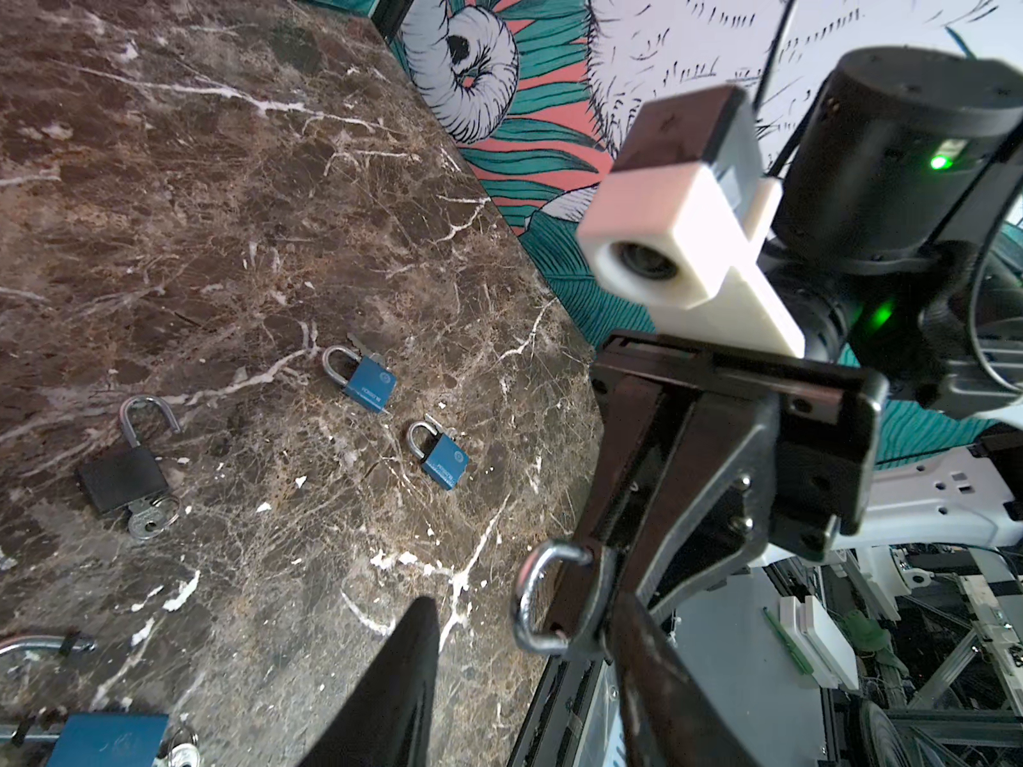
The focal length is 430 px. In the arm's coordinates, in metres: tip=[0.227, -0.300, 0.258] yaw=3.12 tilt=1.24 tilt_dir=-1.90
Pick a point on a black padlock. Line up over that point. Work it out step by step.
Black padlock: pixel (121, 480)
Where the gripper would land: (224, 686)
Gap right in the picture ~ -0.086 m
Gap up in the picture ~ 0.083 m
Picture right, in the arm's axes = (cos(yaw), sin(yaw)) = (cos(3.12), sin(3.12)) = (-1.000, 0.022)
Picture up, in the arm's axes = (-sin(yaw), cos(yaw)) = (-0.022, -1.000)
Move = gap right * picture right + gap up * picture up = -0.086 * (-1.000, 0.022) + 0.083 * (-0.022, -1.000) = (0.084, -0.085) m
Goal = tip + move = (0.227, -0.300) + (0.084, -0.085) = (0.311, -0.385) m
Distance to move = sqrt(0.084**2 + (-0.085)**2) = 0.120 m
Lined up already (within 0.02 m)? 0.120 >= 0.02, so no
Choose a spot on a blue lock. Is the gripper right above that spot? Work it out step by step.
Blue lock: pixel (373, 381)
Where the gripper would land: (224, 686)
Gap right in the picture ~ 0.035 m
Gap up in the picture ~ 0.202 m
Picture right, in the arm's axes = (cos(yaw), sin(yaw)) = (cos(3.12), sin(3.12)) = (-1.000, 0.022)
Picture up, in the arm's axes = (-sin(yaw), cos(yaw)) = (-0.022, -1.000)
Move = gap right * picture right + gap up * picture up = 0.035 * (-1.000, 0.022) + 0.202 * (-0.022, -1.000) = (-0.039, -0.201) m
Goal = tip + move = (0.227, -0.300) + (-0.039, -0.201) = (0.188, -0.501) m
Distance to move = sqrt((-0.039)**2 + (-0.201)**2) = 0.205 m
Lined up (within 0.02 m)? 0.205 >= 0.02, so no
